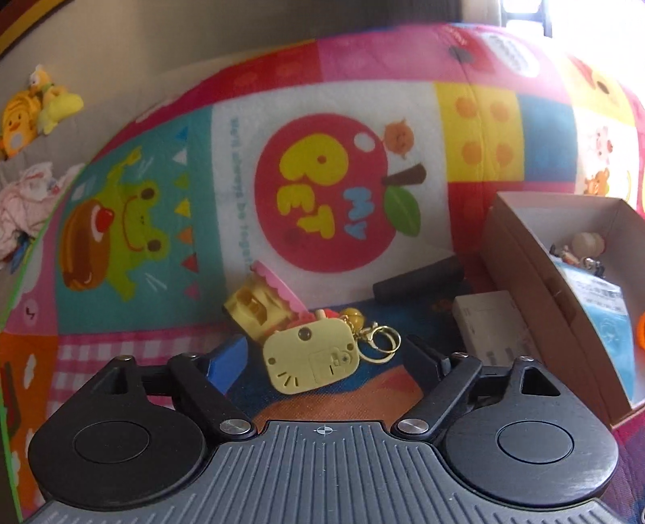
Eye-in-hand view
To be placed on the yellow keychain toy, does the pink box at pixel (520, 258) have to go down or up in the frame?
down
With the yellow keychain toy as the reference, is the pink box at pixel (520, 258) to its left or right in the image?
right
Is the yellow keychain toy too wide for the jaws at an opening of 2.1 cm? True or false?
true
